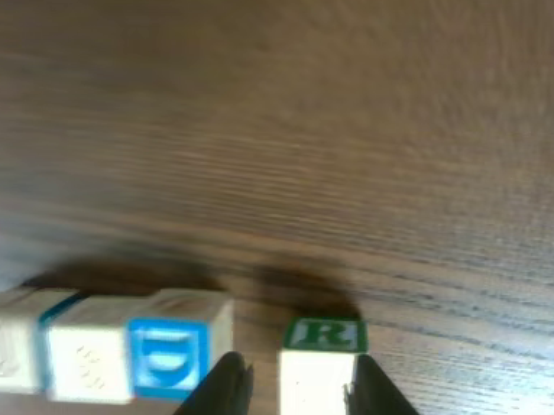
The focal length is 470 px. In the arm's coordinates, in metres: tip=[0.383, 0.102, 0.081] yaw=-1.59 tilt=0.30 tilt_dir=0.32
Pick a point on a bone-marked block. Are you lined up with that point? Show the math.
Bone-marked block: at (326, 341)
Where the gripper would land: (320, 263)
Error right in the picture ~ 0.003 m
Error up in the picture ~ -0.022 m
Picture right, in the arm's axes = (cos(yaw), sin(yaw)) = (cos(-1.59), sin(-1.59)) = (-0.019, -1.000)
Picture up, in the arm's axes = (-sin(yaw), cos(yaw)) = (1.000, -0.019)
Move = error right * picture right + error up * picture up = 0.003 * (-0.019, -1.000) + (-0.022) * (1.000, -0.019) = (-0.022, -0.003) m
Target = tip + move = (0.383, 0.102) + (-0.022, -0.003) = (0.361, 0.099) m
Distance to move = sqrt((-0.022)**2 + (-0.003)**2) = 0.022 m
Lined up (within 0.02 m)? 0.022 >= 0.02, so no
